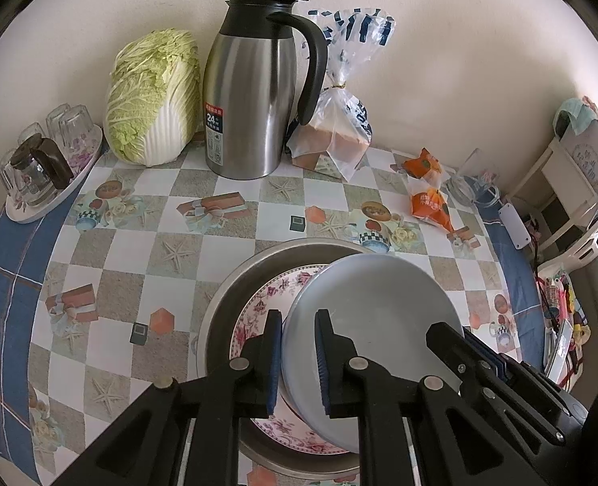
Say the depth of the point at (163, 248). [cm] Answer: 27.5
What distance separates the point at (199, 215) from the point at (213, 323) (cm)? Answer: 16.9
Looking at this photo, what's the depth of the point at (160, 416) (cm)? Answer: 4.9
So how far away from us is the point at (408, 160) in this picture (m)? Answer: 0.443
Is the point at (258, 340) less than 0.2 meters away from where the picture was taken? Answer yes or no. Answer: Yes.
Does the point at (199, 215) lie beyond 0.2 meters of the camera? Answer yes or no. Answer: Yes.
